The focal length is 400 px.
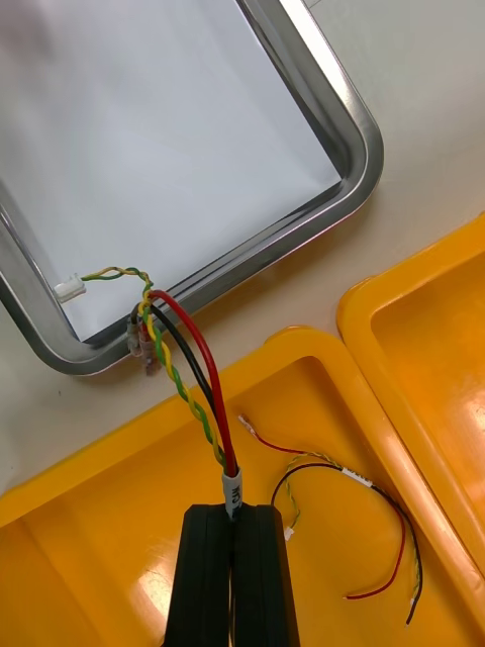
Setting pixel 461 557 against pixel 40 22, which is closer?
pixel 461 557

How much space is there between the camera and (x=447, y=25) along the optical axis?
0.799ft

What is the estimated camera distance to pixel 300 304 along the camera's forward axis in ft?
0.900

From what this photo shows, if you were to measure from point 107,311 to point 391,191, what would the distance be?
8.28 inches

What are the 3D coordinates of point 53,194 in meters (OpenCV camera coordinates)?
(-0.128, -0.091, 0.281)

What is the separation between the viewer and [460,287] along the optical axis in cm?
26.1

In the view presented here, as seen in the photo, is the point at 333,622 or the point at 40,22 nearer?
the point at 40,22

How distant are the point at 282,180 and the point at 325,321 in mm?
99

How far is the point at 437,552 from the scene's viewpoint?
0.220 m

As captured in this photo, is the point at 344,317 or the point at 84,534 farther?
the point at 84,534

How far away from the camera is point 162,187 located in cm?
27.2

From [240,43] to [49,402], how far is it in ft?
0.948

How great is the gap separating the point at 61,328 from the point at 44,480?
10.1cm

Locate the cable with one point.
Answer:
(210, 361)

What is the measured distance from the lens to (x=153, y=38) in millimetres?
261

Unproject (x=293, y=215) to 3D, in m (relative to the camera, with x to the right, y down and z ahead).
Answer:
(0.039, -0.070, 0.261)

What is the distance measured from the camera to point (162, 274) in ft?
0.916

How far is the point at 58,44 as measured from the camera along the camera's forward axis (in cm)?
26.8
